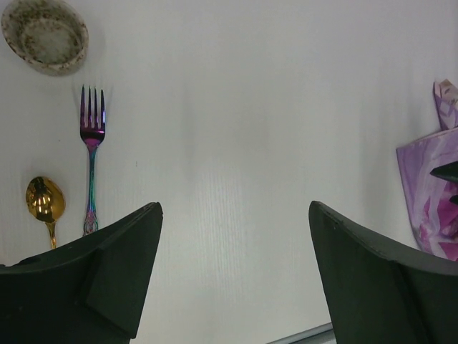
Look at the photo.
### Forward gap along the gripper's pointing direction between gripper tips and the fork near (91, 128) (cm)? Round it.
16

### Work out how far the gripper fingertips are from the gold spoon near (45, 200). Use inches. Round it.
9

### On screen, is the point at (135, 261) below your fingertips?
yes

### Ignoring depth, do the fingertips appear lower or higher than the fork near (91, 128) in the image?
lower

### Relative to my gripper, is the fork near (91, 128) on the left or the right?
left

